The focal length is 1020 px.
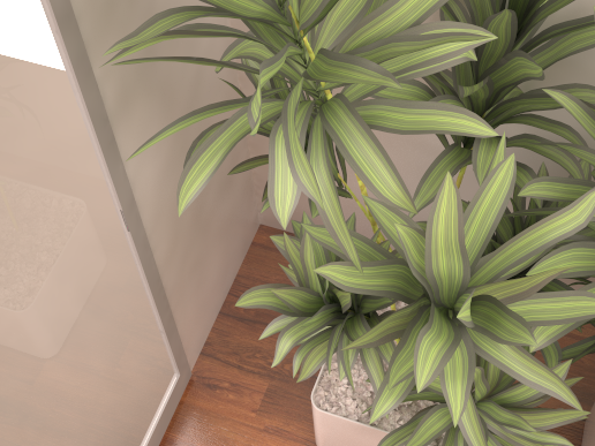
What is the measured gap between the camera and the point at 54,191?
198 centimetres

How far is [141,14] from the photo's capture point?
2.16 m

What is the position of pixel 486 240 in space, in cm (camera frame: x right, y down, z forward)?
(32, 3, 172)

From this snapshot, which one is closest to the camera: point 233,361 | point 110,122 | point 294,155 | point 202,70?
point 294,155

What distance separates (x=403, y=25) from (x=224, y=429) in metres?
1.71

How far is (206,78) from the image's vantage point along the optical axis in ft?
8.57

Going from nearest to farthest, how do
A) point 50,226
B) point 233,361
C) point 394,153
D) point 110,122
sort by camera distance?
1. point 50,226
2. point 110,122
3. point 394,153
4. point 233,361

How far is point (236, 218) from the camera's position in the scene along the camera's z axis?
3162 millimetres

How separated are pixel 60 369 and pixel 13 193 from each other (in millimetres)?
532

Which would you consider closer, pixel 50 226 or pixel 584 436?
pixel 50 226

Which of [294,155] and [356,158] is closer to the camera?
[294,155]

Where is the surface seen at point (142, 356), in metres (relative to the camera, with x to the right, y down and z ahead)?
(-0.41, 0.35, 2.67)

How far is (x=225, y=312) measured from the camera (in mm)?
3241

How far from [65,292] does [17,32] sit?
0.62m

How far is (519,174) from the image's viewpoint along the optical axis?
2123mm

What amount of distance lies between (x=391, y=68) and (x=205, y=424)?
1685 millimetres

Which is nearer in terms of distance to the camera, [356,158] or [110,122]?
[356,158]

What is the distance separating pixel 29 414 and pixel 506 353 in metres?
1.01

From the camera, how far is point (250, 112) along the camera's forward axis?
56.5 inches

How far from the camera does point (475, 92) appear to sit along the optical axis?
204 centimetres

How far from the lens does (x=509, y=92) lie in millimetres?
2170

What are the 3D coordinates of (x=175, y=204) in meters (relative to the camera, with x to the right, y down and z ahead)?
(-0.31, -0.05, 2.63)

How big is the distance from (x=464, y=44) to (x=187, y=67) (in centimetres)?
100
